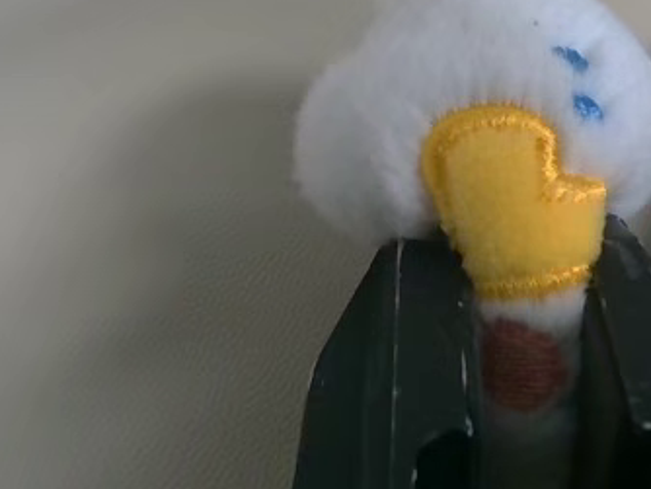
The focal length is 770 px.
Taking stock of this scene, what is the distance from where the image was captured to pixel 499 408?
7.2cm

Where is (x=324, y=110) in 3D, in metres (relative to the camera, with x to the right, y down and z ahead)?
(0.000, -0.015, 0.085)

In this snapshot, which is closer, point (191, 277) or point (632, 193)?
point (632, 193)

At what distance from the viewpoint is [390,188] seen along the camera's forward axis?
76 millimetres

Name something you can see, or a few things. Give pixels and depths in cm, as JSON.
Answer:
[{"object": "white plush duck charm", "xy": [482, 108], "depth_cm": 7.2}]

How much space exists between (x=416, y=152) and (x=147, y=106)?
0.196ft

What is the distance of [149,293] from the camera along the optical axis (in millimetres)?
108

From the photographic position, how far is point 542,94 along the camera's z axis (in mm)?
72

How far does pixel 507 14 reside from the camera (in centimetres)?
7.6

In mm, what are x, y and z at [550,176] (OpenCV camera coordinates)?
(21, -6, 69)

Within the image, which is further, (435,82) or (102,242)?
(102,242)

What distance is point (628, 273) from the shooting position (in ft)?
0.231

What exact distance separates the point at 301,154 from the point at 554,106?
31 mm

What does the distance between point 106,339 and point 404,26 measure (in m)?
0.057

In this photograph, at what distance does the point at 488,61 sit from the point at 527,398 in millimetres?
33

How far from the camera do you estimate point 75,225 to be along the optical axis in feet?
0.376

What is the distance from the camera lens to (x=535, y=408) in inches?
2.81
